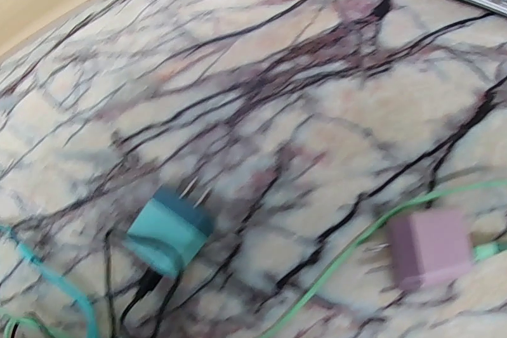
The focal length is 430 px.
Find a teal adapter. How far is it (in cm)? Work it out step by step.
Location: (168, 229)
Edges: (145, 262), (191, 203)
Size in pixels = √((191 − 145)² + (262 − 203)²) = 75 px
Real size ≈ 4.7 cm
Distance = focal length × real size / size in pixels = 430 × 4.7 / 75 = 26.9 cm
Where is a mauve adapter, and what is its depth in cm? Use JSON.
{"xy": [429, 247], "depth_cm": 21.4}
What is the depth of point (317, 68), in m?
0.307
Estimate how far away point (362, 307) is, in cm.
23.8
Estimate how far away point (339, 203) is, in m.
0.265
